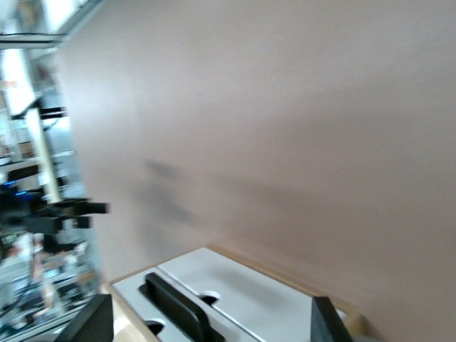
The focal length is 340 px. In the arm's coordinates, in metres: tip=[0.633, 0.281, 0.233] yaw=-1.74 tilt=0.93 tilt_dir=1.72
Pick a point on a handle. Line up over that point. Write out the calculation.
Handle: pixel (179, 309)
Spot straight below the gripper: (428, 188)
Offset right in the image: about -0.191 m
Offset up in the image: about -0.179 m
Image right, in the arm's axes = (cos(yaw), sin(yaw)) = (cos(-1.74), sin(-1.74)) = (-0.168, -0.986)
Image up, in the arm's axes = (-sin(yaw), cos(yaw)) = (0.986, -0.168)
Move = offset right * image right + offset up * image up = -0.191 * (-0.168, -0.986) + (-0.179) * (0.986, -0.168) = (-0.144, 0.218) m
New position = tip + move = (0.633, 0.281) + (-0.144, 0.218) = (0.489, 0.499) m
Length of the move = sqrt((-0.144)^2 + 0.218^2) = 0.261 m
Lined up before the move (within 0.02 m)? 0.261 >= 0.02, so no
